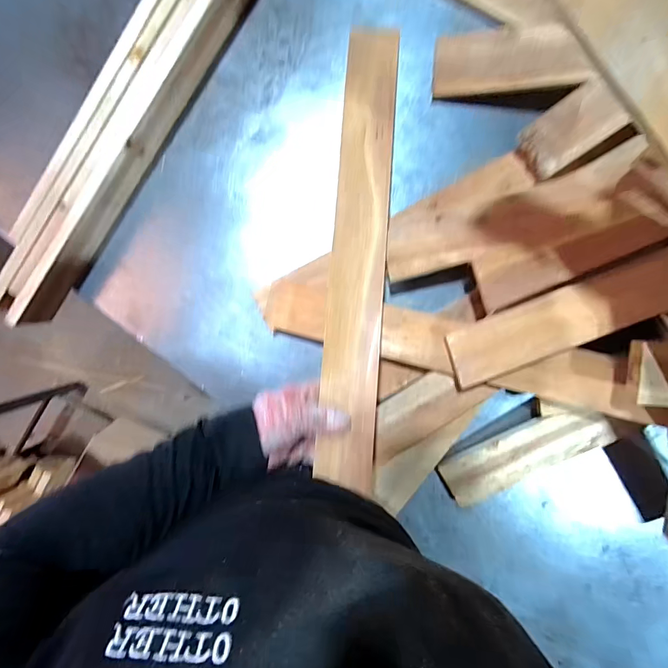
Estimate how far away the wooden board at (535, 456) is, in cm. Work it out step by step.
Edges: (448, 490), (605, 419)
Real size ≈ 21.3 cm
Size in the image = √((605 - 448)² + (490 - 419)²) = 172 px
Focal length ≈ 380 px
Depth = focal length · real size / size in the image = 380 · 21.3 / 172 = 47.1 cm
